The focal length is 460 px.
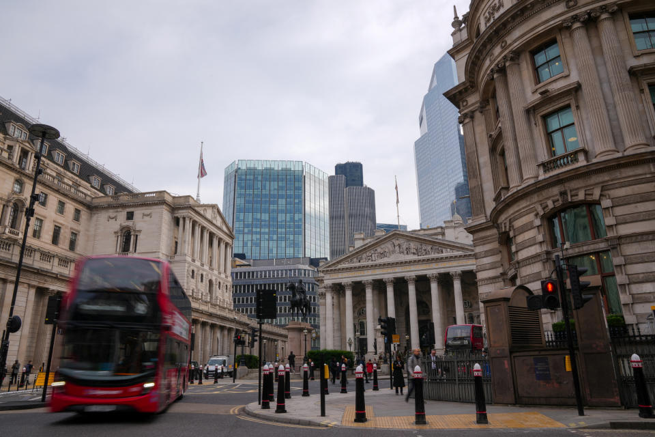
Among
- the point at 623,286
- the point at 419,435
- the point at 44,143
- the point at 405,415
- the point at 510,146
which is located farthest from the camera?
the point at 44,143

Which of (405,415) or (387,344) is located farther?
(387,344)

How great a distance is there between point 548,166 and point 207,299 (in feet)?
187

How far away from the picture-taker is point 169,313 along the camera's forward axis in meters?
12.2

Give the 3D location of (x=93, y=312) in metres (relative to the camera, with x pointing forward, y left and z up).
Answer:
(11.17, 5.64, -2.26)

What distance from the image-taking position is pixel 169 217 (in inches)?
2506

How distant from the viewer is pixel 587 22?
20.1 meters

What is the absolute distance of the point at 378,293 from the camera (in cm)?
7538

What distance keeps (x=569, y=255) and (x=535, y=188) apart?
3.16m

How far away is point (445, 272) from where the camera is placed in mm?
66000

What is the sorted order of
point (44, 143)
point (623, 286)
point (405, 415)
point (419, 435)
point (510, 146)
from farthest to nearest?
point (44, 143) → point (510, 146) → point (623, 286) → point (405, 415) → point (419, 435)

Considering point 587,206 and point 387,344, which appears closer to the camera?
point 587,206

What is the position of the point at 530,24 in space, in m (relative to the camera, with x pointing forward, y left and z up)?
(21.77, -9.54, 9.12)

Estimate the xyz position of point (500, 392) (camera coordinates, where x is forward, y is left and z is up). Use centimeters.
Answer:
(1386, -518, -522)

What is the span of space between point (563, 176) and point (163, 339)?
1642cm

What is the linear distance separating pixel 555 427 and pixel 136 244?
60113 millimetres

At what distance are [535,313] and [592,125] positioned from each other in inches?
342

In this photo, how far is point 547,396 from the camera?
42.2ft

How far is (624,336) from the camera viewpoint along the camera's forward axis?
12.4 meters

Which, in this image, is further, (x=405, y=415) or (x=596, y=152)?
(x=596, y=152)

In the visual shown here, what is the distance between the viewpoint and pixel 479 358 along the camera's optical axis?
14.7 metres

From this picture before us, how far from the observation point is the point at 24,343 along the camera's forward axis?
115 feet

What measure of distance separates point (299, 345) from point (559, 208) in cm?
2589
